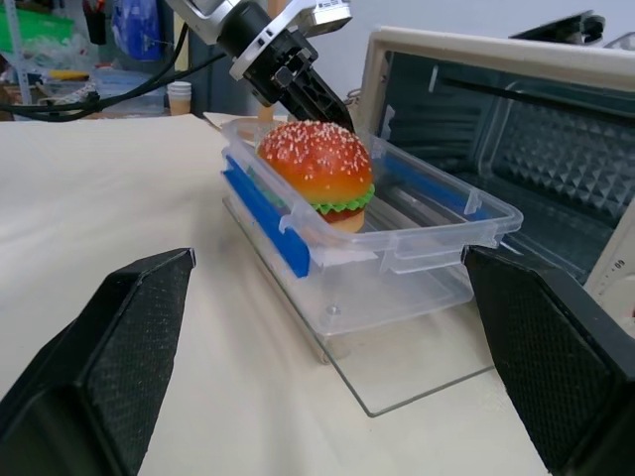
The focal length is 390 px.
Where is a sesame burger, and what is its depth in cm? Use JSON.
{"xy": [320, 158], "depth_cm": 27.4}
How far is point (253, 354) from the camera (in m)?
0.24
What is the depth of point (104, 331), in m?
0.06
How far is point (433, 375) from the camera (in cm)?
23.7
